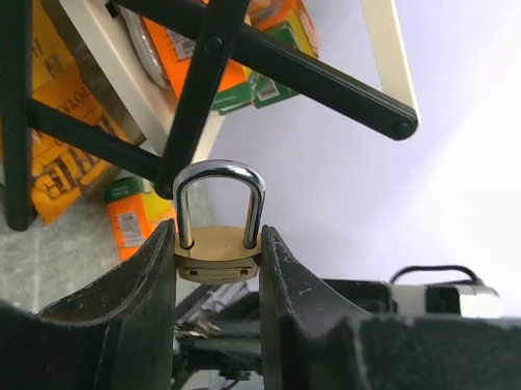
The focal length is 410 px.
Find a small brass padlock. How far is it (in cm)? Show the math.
Position in the image: (212, 255)
Edges: (177, 222), (259, 222)
Span in the image = 259 − 177 = 82 px
Physical span ≈ 2.7 cm
Depth = focal length × physical span / span in the image = 410 × 2.7 / 82 = 13.5 cm
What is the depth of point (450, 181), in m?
0.773
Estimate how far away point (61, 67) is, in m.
0.486
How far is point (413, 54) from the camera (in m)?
0.749
